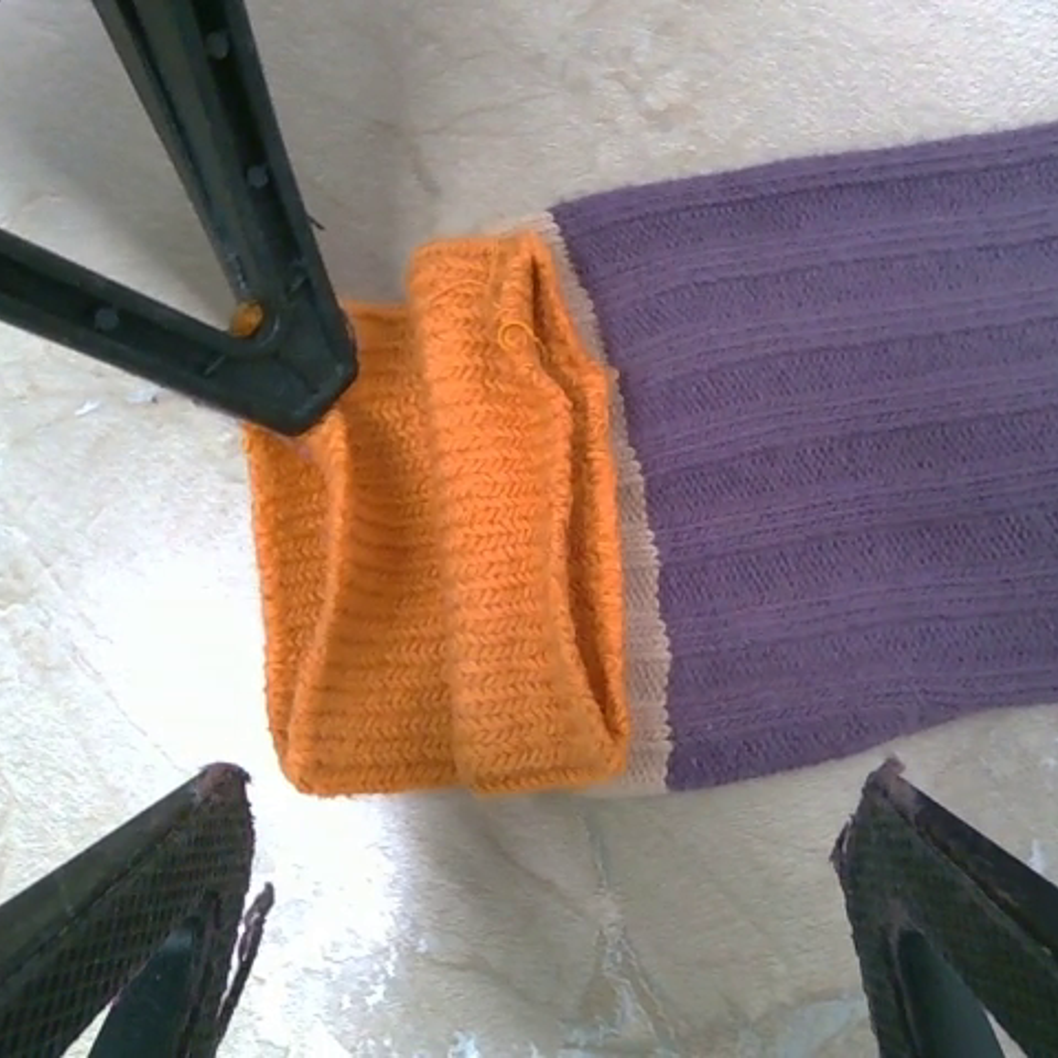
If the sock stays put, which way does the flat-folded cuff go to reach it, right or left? right
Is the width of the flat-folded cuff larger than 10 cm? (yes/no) no
